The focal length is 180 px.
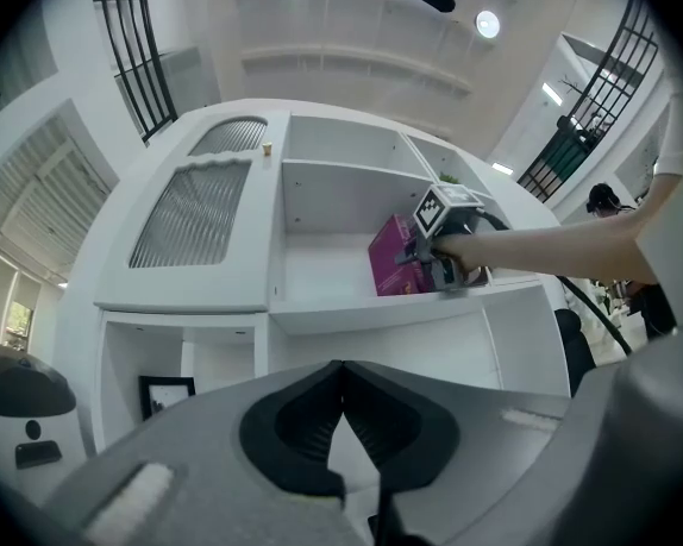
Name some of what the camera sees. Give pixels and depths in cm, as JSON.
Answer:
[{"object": "pink book", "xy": [395, 270], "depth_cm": 43.1}]

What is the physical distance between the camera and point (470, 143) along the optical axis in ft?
11.32

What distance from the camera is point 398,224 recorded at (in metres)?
0.43

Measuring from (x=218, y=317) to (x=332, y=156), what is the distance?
679 millimetres

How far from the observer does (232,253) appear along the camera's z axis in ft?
0.70

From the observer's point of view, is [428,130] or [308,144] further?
[428,130]

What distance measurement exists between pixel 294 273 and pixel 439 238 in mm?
373

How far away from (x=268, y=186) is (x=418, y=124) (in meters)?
4.83

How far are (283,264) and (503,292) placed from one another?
508 mm

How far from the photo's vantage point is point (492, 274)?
514mm

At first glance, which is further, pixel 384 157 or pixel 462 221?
pixel 384 157

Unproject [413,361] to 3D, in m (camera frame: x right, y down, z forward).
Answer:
(0.200, 0.244, 0.450)

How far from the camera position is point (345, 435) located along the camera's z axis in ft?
1.12

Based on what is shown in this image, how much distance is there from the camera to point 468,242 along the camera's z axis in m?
0.23

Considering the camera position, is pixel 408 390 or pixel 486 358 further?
pixel 486 358

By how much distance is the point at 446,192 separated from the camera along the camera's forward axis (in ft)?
0.79

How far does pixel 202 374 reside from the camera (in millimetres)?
346

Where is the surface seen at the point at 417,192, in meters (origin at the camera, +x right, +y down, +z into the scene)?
(0.210, -0.225, 0.455)
